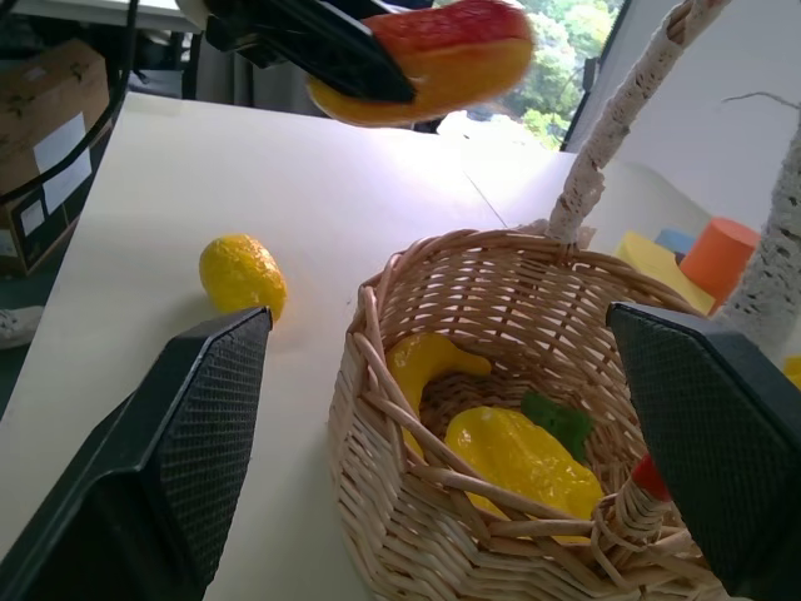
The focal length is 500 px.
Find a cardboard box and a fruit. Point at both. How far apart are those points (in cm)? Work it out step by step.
Cardboard box: at (54, 94), depth ≈ 88.2 cm
Fruit: at (240, 274), depth ≈ 30.0 cm
Gap across the image ≈ 62.9 cm
Depth gap = 88.2 - 30.0 = 58.2 cm
Distance = sqrt(gap across the image^2 + depth gap^2) = sqrt(62.9^2 + 58.2^2) = 85.7 cm
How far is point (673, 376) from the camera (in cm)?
7.9
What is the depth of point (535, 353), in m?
0.32
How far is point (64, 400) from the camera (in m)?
0.25
